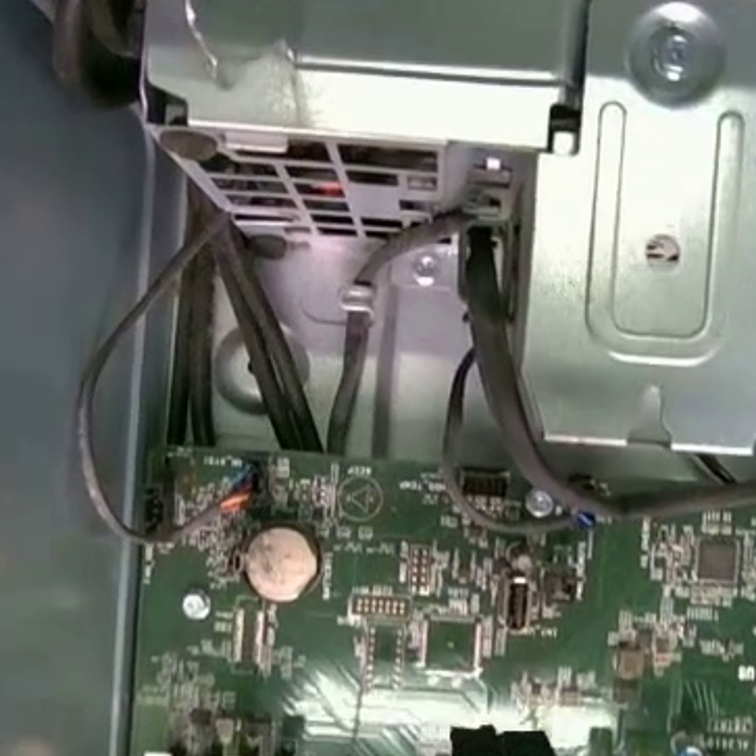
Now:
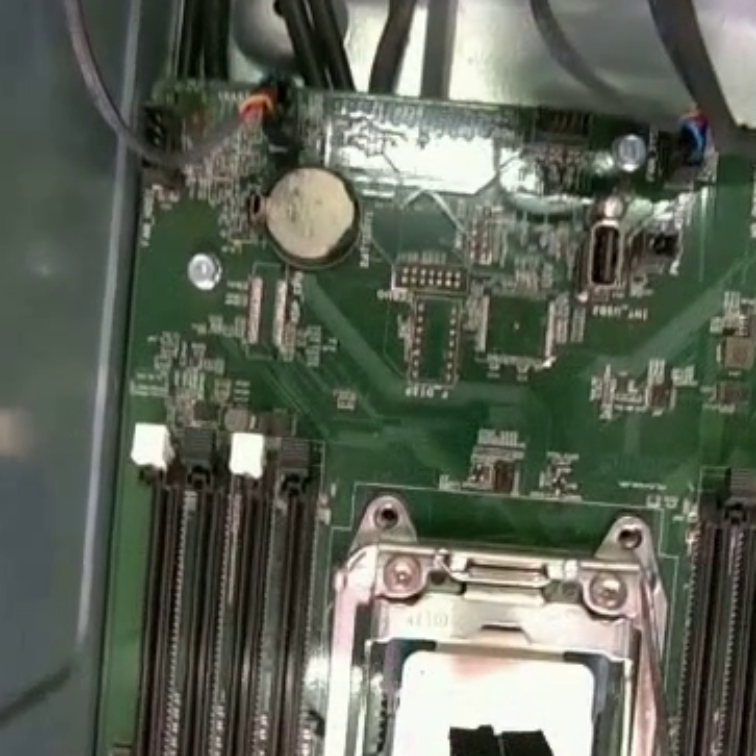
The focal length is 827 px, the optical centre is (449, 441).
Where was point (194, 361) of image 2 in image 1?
[190, 676]
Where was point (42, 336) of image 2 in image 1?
[71, 711]
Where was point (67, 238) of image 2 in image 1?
[87, 622]
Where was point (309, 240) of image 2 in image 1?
[280, 586]
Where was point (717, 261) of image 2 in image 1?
[613, 587]
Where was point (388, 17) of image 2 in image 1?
[342, 375]
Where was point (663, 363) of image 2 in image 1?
[570, 670]
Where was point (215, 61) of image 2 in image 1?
[201, 416]
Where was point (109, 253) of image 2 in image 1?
[118, 601]
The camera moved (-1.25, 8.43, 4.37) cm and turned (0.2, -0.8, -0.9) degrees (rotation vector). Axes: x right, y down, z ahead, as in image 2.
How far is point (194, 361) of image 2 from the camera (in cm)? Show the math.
Same point in image 1: (190, 676)
Lens distortion: small
Without the rotation = (190, 676) rotated by (-0.2, 0.8, 0.9) degrees = (199, 674)
Parallax in y = 674 - 361 = 313 px
Pixels from centre = 674 - 441 = 233 px
Depth = (focal length × move down - pixels from centre × move ahead) / parallax = (827 × 8.43 - 233 × 4.37) / 313 = (6971.61 - 1018.21) / 313 = 5953.4 / 313 = 19.0 cm
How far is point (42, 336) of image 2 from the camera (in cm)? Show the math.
Same point in image 1: (71, 711)
Lens distortion: small
Without the rotation = (71, 711) rotated by (-0.2, 0.8, 0.9) degrees = (80, 707)
Parallax in y = 707 - 336 = 371 px
Pixels from centre = 707 - 441 = 266 px
Depth = (focal length × move down - pixels from centre × move ahead) / parallax = (827 × 8.43 - 266 × 4.37) / 371 = (6971.61 - 1162.42) / 371 = 5809.19 / 371 = 15.7 cm
